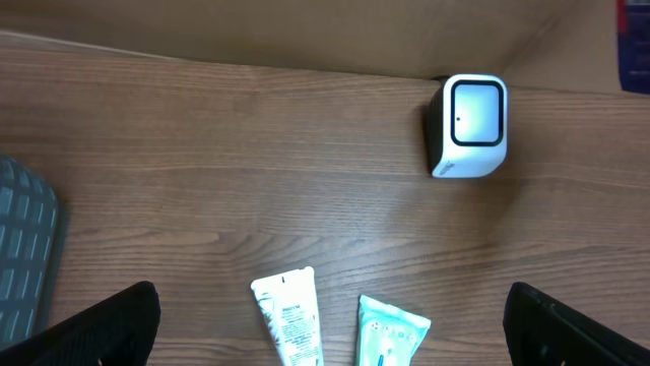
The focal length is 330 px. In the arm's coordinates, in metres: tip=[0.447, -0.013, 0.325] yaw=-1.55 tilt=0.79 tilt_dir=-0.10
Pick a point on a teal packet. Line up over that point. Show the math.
Teal packet: pixel (393, 329)
Spot straight below the gripper: (290, 296)
Gap right in the image: about 0.122 m
Gap up in the image: about -0.036 m
Image right, in the arm's axes = (cos(yaw), sin(yaw)) = (cos(-1.55), sin(-1.55)) = (0.021, -1.000)
Image up, in the arm's axes = (-sin(yaw), cos(yaw)) = (1.000, 0.021)
Move = gap right * image right + gap up * image up = 0.122 * (0.021, -1.000) + (-0.036) * (1.000, 0.021) = (-0.033, -0.123) m
Target = tip + move = (0.447, -0.013) + (-0.033, -0.123) = (0.414, -0.136) m
Length of the move = sqrt((-0.033)^2 + (-0.123)^2) = 0.127 m
Lined up before the move (within 0.02 m)? 0.127 >= 0.02, so no
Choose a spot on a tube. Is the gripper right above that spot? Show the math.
Tube: pixel (285, 290)
Spot straight below the gripper: (290, 296)
Gap right in the image: about -0.007 m
Gap up in the image: about 0.007 m
Image right, in the arm's axes = (cos(yaw), sin(yaw)) = (cos(-1.55), sin(-1.55)) = (0.021, -1.000)
Image up, in the arm's axes = (-sin(yaw), cos(yaw)) = (1.000, 0.021)
Move = gap right * image right + gap up * image up = -0.007 * (0.021, -1.000) + 0.007 * (1.000, 0.021) = (0.007, 0.007) m
Target = tip + move = (0.447, -0.013) + (0.007, 0.007) = (0.454, -0.006) m
Length of the move = sqrt(0.007^2 + 0.007^2) = 0.010 m
Lined up (within 0.02 m)? 0.010 < 0.02, so yes
